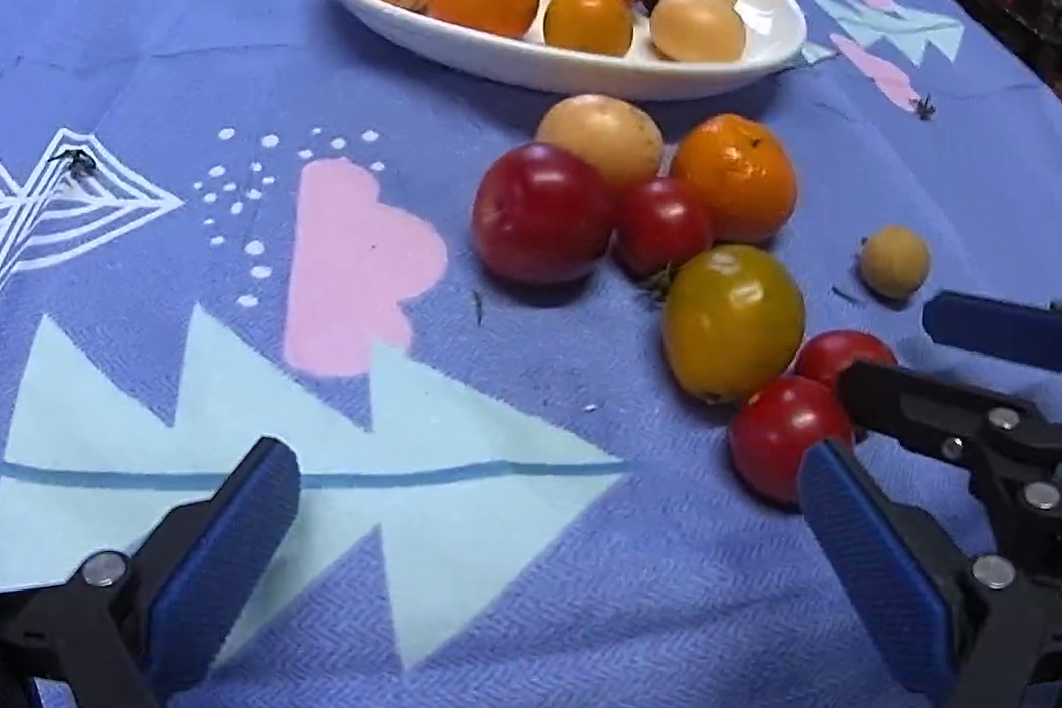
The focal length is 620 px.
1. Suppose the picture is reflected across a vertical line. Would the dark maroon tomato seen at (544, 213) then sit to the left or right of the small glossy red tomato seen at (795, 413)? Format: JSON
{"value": "right"}
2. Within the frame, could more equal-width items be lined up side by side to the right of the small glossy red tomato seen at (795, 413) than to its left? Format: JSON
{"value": "no"}
